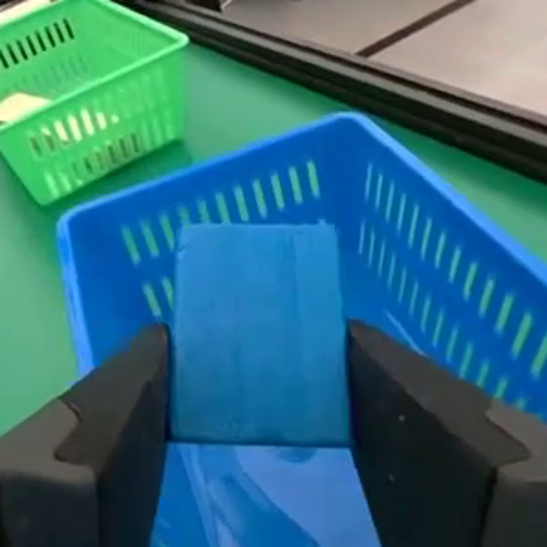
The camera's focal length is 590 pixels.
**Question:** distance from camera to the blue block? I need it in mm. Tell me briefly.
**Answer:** About 100 mm from the camera.

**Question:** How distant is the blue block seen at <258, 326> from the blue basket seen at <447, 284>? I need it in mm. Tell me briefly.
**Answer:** approx 95 mm

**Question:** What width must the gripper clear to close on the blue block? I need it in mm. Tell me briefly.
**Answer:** Probably around 29 mm.

